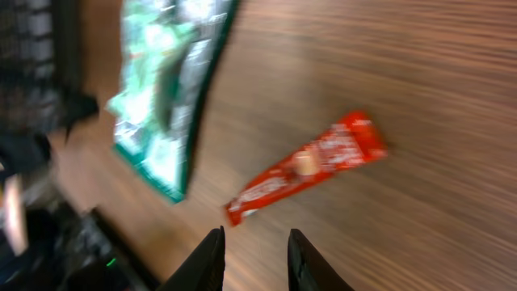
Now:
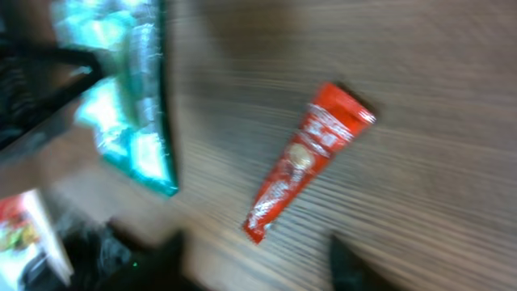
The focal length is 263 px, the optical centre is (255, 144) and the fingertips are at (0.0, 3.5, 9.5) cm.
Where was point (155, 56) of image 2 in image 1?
[202, 72]
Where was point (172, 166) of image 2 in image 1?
[186, 173]
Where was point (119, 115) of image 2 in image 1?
[150, 114]
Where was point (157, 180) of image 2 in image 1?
[165, 182]
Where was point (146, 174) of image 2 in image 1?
[156, 173]
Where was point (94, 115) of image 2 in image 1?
[124, 106]
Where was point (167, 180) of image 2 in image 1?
[176, 186]
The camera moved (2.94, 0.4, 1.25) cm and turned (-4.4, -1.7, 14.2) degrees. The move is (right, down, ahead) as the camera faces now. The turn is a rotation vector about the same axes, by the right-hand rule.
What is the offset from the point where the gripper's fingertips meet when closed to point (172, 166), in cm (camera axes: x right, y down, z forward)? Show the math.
Same point in image 1: (186, 173)
Lens distortion: small
Corrected for the turn = (186, 173) rotated by (4.4, 1.7, -14.2) degrees = (201, 168)
Disparity in x = 201 − 172 = 29 px
Pixels from centre = 201 − 255 = -54 px
Depth = (focal length × move right − pixels from centre × move ahead) ÷ disparity = (263 × 2.94 − (-54) × 1.25) ÷ 29 = (773.22 − (-67.5)) ÷ 29 = 840.72 ÷ 29 = 29.0 cm
Right of the camera = (x − centre x) × depth ÷ focal length = (172 − 255) × 29.0 ÷ 263 = -9.2 cm
Down from the camera = (y − centre y) × depth ÷ focal length = (166 − 144) × 29.0 ÷ 263 = 2.4 cm
From the fingertips = (right, down, depth) − fingertips = (-9.2, 2.4, 29.0) − (0.0, 3.5, 9.5) = (-9.2, -1.1, 19.5) cm
Would closing now pinch that exact spot? no
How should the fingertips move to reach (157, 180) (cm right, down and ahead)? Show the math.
Same point in image 1: (165, 182)
Lens distortion: small
Corrected for the turn = (165, 182) rotated by (4.4, 1.7, -14.2) degrees = (184, 181)
Disparity in x = 184 − 157 = 27 px
Pixels from centre = 184 − 255 = -71 px
Depth = (focal length × move right − pixels from centre × move ahead) ÷ disparity = (263 × 2.94 − (-71) × 1.25) ÷ 27 = (773.22 − (-88.75)) ÷ 27 = 861.97 ÷ 27 = 31.9 cm
Right of the camera ≈ -12.1 cm
Down from the camera ≈ 4.4 cm
From the fingertips = (right, down, depth) − fingertips = (-12.1, 4.4, 31.9) − (0.0, 3.5, 9.5) = (-12.1, 0.9, 22.4) cm
Would closing now pinch that exact spot? no
